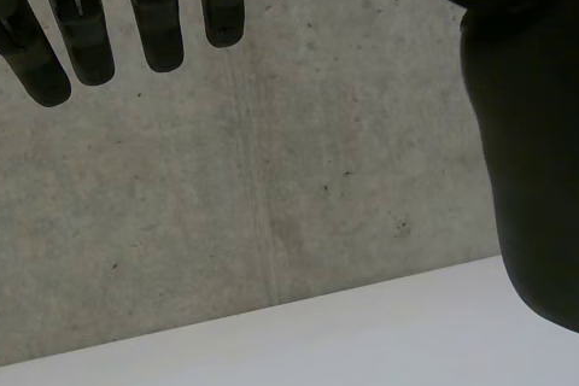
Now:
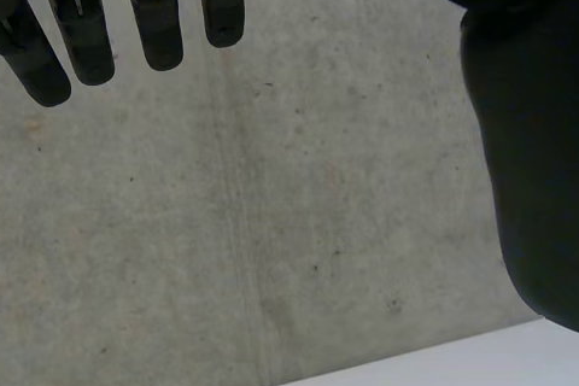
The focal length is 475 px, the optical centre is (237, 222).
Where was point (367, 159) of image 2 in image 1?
[381, 77]
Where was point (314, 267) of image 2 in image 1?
[324, 187]
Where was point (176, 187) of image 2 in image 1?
[185, 103]
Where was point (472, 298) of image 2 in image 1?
[482, 221]
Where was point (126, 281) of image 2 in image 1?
[135, 198]
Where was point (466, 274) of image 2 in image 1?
[477, 197]
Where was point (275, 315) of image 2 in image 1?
[284, 234]
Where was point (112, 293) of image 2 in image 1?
[122, 210]
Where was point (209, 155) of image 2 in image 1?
[218, 70]
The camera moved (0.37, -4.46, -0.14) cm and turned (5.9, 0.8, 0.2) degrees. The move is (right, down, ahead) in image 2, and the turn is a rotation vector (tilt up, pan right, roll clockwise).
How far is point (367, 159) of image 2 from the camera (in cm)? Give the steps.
Same point in image 1: (381, 77)
Lens distortion: small
Without the rotation = (381, 77) rotated by (-5.9, -0.8, -0.2) degrees = (370, 129)
Disparity in y = 129 − 159 = -30 px
Pixels from centre = 129 − 222 = -93 px
Depth = (focal length × move down − pixels from centre × move ahead) ÷ disparity = (475 × (-4.46) − (-93) × (-0.14)) ÷ (-30) = (-2118.5 − 13.02) ÷ (-30) = -2131.52 ÷ (-30) = 71.1 cm
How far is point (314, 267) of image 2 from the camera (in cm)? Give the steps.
Same point in image 1: (324, 187)
Lens distortion: small
Without the rotation = (324, 187) rotated by (-5.9, -0.8, -0.2) degrees = (317, 236)
Disparity in y = 236 − 267 = -31 px
Pixels from centre = 236 − 222 = 14 px
Depth = (focal length × move down − pixels from centre × move ahead) ÷ disparity = (475 × (-4.46) − 14 × (-0.14)) ÷ (-31) = (-2118.5 − (-1.96)) ÷ (-31) = -2116.54 ÷ (-31) = 68.3 cm
